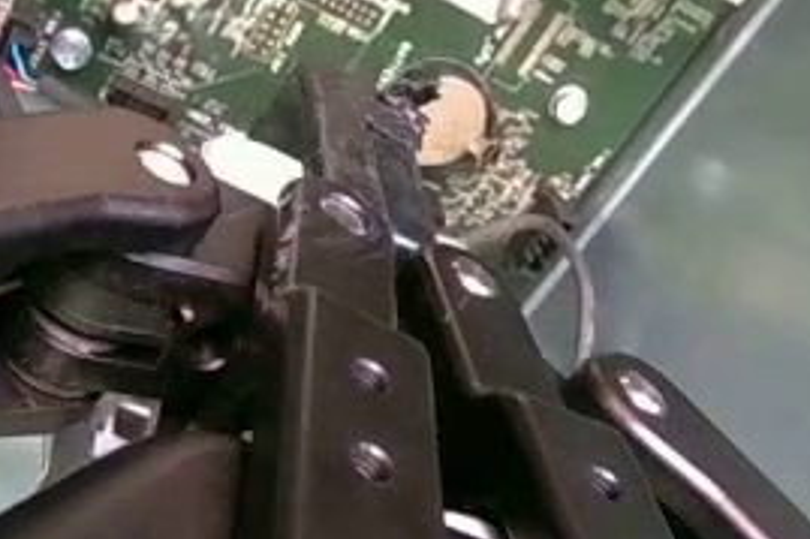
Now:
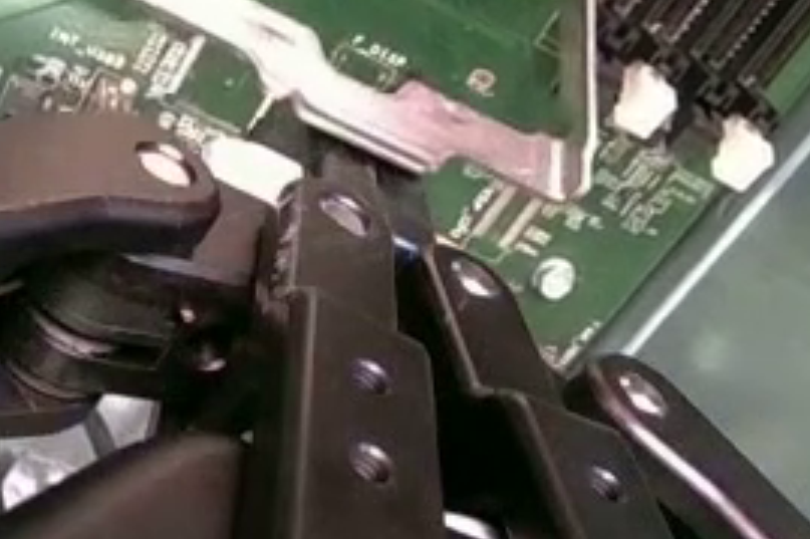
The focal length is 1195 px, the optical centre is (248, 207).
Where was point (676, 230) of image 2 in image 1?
[678, 59]
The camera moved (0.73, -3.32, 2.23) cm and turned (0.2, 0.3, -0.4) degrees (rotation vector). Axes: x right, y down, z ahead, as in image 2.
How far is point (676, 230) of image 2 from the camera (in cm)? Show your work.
Match in image 1: (678, 59)
Lens distortion: small
Without the rotation = (678, 59) rotated by (-0.2, -0.3, 0.4) degrees = (672, 66)
Parallax in y = 66 - 230 = -164 px
Pixels from centre = 66 - 207 = -141 px
Depth = (focal length * move down - pixels from centre * move ahead) / parallax = (1195 * (-3.32) - (-141) * 2.23) / (-164) = (-3967.4 - (-314.43)) / (-164) = -3652.97 / (-164) = 22.3 cm
